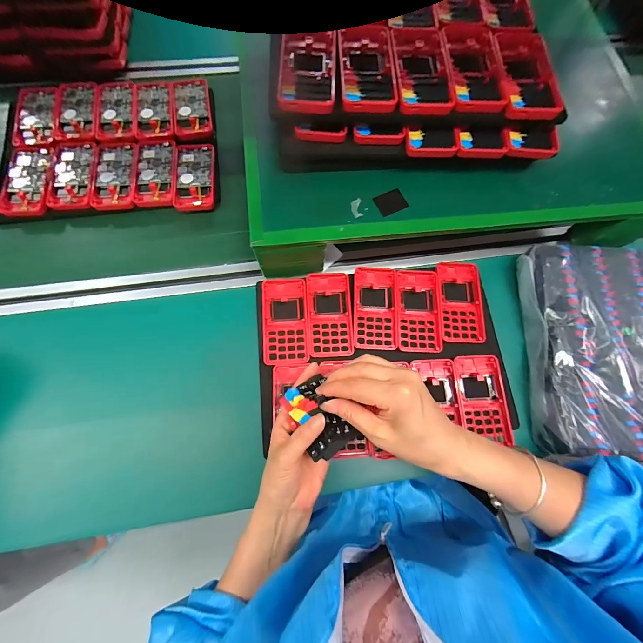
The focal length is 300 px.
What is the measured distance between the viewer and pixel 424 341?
0.438 m

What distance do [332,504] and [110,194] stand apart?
57.3 centimetres

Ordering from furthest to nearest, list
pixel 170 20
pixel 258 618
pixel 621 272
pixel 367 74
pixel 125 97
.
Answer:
pixel 170 20
pixel 125 97
pixel 621 272
pixel 367 74
pixel 258 618

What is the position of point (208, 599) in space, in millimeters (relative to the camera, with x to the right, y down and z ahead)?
(-117, 288, 314)

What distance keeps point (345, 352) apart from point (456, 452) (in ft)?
0.630

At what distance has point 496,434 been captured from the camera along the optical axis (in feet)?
1.343

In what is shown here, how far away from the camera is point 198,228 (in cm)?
54.5

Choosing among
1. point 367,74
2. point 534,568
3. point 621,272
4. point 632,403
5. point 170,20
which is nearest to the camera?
point 534,568

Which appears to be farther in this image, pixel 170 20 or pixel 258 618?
pixel 170 20

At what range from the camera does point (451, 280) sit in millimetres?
460

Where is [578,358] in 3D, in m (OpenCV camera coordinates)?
(0.347, 0.051, 0.410)

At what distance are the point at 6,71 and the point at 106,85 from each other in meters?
0.169

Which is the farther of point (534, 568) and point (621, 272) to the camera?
point (621, 272)

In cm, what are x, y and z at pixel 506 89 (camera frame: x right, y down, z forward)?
(21.3, -26.8, 35.0)

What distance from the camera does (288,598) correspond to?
26.5cm

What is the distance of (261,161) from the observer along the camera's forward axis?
1.319ft

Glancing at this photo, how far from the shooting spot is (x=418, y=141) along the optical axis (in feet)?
1.206

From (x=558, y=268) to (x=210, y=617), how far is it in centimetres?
59.9

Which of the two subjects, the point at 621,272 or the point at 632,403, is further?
the point at 621,272

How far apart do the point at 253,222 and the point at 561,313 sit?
17.11 inches

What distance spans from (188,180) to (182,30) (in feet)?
1.713

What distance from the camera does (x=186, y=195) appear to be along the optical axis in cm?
51.1

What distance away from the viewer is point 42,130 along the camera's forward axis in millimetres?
526
